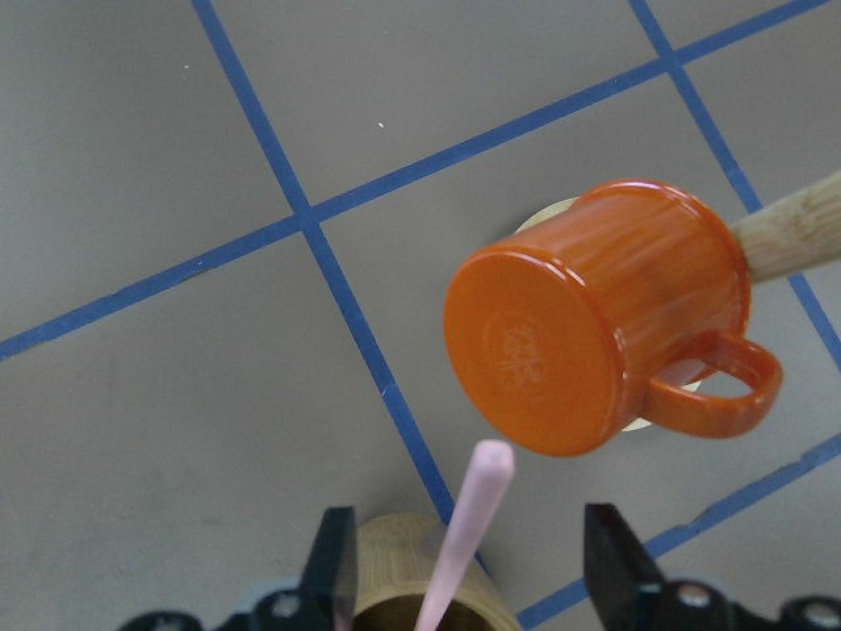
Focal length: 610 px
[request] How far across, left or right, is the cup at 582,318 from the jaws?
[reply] right: 1.1 in
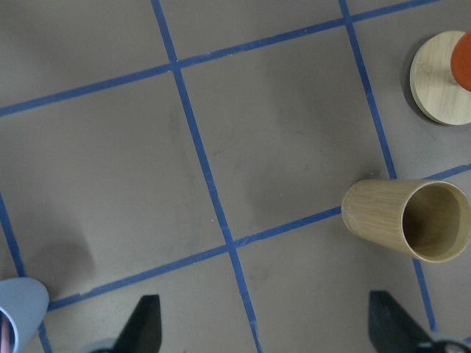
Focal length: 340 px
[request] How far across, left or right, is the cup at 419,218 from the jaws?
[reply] right: 8.1 in
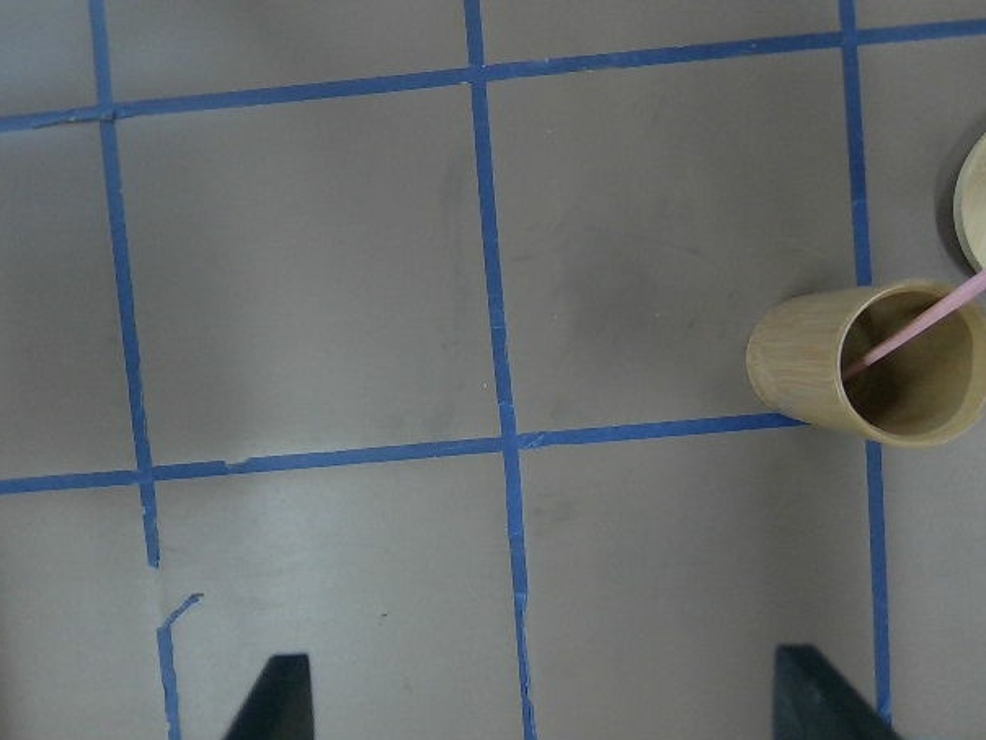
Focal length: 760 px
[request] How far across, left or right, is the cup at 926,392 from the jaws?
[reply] right: 9.0 in
